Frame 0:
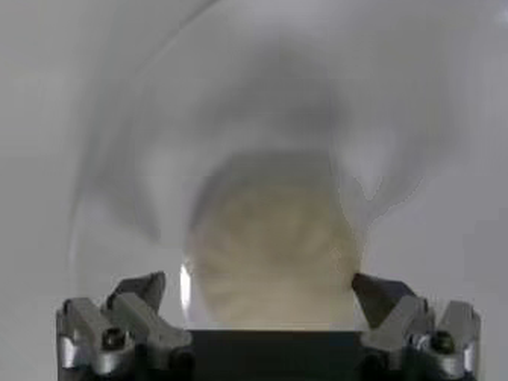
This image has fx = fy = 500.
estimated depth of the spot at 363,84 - 25.5 cm
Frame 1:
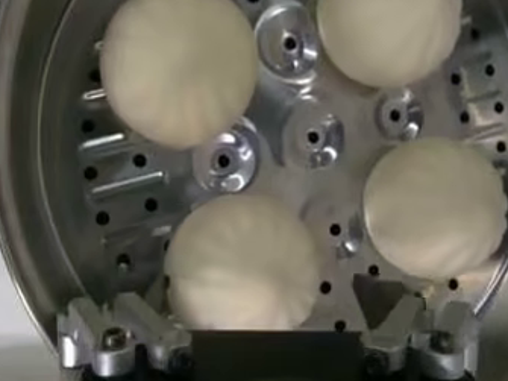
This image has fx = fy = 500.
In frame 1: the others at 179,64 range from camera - 20.3 cm
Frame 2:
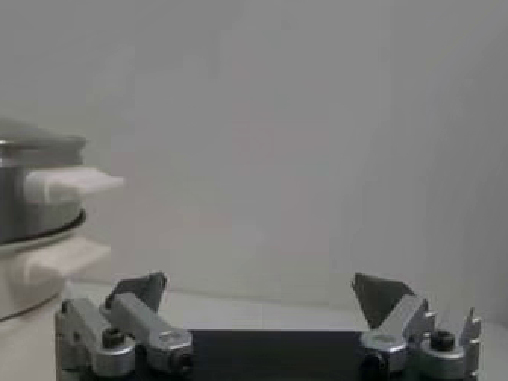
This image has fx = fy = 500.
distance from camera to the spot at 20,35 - 70.2 cm
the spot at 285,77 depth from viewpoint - 67.4 cm
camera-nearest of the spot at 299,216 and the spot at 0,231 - the spot at 0,231
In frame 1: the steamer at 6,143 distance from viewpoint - 17.1 cm
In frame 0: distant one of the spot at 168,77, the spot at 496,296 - the spot at 496,296
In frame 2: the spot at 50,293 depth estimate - 40.3 cm
